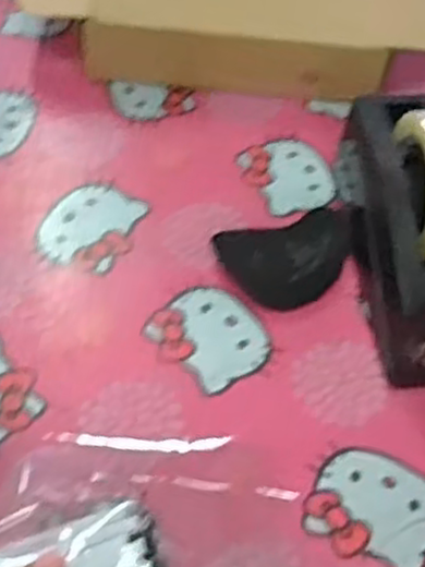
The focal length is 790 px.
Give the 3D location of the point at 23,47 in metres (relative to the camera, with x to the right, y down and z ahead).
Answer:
(-0.175, -0.219, 0.716)

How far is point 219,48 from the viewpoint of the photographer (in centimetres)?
67.9

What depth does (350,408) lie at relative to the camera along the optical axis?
550mm

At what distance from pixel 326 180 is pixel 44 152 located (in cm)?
23.7

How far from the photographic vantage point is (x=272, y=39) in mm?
675

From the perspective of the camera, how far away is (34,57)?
0.711 meters

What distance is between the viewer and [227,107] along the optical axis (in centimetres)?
69.8

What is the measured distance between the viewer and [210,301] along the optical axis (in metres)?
0.589

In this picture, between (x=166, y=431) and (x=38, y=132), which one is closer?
(x=166, y=431)

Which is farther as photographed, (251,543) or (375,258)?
(375,258)

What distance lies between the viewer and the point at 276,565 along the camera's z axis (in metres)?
0.496

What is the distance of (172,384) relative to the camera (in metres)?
0.555

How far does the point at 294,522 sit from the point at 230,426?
0.239 ft

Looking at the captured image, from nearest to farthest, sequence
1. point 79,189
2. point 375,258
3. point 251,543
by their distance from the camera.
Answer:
point 251,543
point 375,258
point 79,189

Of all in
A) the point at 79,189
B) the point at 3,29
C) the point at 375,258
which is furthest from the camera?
the point at 3,29

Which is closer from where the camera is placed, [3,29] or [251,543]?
[251,543]

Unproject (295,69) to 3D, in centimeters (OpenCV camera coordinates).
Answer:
(7.5, -19.3, 69.1)

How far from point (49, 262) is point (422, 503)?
31.1 cm

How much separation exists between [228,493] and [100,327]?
14.7 cm

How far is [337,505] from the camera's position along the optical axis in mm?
516

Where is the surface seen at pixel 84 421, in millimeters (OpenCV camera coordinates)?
(-84, 89, 538)

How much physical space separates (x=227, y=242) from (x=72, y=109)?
0.662 feet

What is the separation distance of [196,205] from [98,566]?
330 mm
